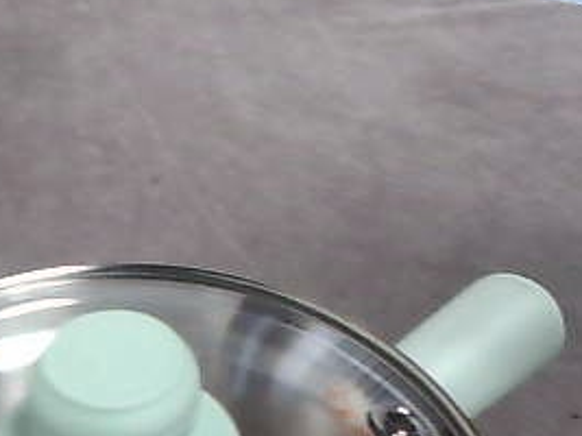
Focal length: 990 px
### how far apart the point at (277, 27) and the point at (500, 149)
Measure in centimeters. Roughly is fine. Say it as you would aloud.
Twenty-one centimetres

### Estimate, in the real 3D scene, the distance from the point at (31, 402) to the point at (83, 190). Measure in centimeters. Roughly is fine. Say it as you would aloud.
Thirty-eight centimetres

### For this photo, is the point at (277, 27) or the point at (83, 190) closer to the camera?
The point at (83, 190)

### checking depth order, the point at (288, 162) or the point at (31, 402) nearer the camera?
The point at (31, 402)

### quick q: the point at (138, 256) farther from cam than the point at (500, 149)?
No

### Range to the point at (262, 103), in centimeters? Roughly is fine. Say it as you would aloud.
Sixty-four centimetres

### What's the distance between the point at (288, 162) and the point at (138, 256), in centimeters? Roughly is fine. Say it as you would aloud.
Twelve centimetres

